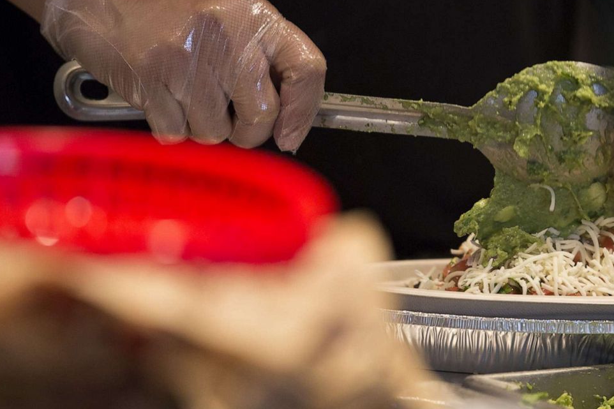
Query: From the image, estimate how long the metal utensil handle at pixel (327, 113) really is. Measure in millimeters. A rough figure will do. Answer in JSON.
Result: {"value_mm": 200}
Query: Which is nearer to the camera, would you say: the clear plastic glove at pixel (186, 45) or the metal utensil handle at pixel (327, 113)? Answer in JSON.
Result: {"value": "metal utensil handle"}
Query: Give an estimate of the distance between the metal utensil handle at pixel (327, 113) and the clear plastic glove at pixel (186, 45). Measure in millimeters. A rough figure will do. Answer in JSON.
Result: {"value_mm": 165}
